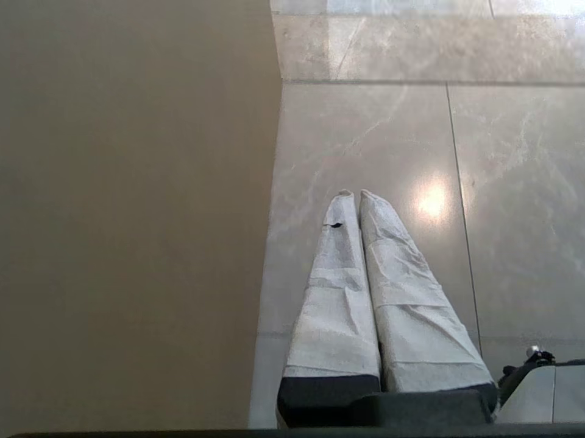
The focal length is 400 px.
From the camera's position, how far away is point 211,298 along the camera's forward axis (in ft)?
1.61

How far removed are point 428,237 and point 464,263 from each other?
8.5 cm

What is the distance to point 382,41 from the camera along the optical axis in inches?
41.11

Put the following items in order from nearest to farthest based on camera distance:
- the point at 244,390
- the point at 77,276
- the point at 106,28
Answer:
the point at 77,276 → the point at 106,28 → the point at 244,390

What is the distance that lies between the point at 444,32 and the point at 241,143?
0.75 meters

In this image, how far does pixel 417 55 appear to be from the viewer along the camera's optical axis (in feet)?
3.32

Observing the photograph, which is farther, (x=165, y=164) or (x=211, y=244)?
(x=211, y=244)

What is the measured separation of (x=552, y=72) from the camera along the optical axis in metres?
0.95

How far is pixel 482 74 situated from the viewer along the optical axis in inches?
37.99

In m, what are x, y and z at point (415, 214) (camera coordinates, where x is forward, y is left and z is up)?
(0.809, -0.256, 0.009)

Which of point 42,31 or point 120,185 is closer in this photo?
point 42,31

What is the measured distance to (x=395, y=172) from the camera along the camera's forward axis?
33.84 inches

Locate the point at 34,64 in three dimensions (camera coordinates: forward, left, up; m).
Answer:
(0.215, 0.133, 0.080)

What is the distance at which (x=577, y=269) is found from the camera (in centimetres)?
72.4

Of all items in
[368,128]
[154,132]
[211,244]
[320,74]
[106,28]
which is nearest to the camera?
[106,28]

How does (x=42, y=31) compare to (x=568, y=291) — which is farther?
(x=568, y=291)

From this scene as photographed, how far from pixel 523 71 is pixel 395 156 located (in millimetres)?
428

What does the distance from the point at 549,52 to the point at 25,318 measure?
1.21 meters

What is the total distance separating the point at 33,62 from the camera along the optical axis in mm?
215

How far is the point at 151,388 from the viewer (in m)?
0.34

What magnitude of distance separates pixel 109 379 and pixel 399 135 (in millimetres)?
787

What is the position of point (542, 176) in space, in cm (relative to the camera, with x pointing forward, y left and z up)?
(82.1, -54.2, 9.2)

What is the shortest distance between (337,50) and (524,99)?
48.2 centimetres
